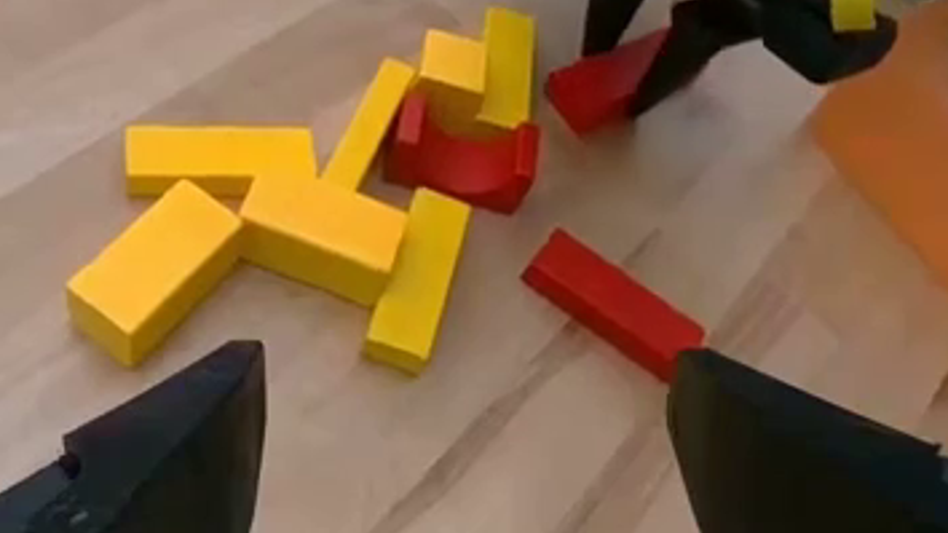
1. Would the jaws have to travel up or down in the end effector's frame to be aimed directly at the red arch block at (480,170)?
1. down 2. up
1
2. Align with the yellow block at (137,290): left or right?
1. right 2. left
2
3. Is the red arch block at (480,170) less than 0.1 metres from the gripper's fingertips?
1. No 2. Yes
1
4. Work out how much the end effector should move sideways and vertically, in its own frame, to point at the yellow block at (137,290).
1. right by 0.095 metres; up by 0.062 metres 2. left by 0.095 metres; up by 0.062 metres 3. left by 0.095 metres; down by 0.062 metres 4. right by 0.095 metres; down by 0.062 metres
3
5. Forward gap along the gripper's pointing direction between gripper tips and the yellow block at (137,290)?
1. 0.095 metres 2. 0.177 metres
2
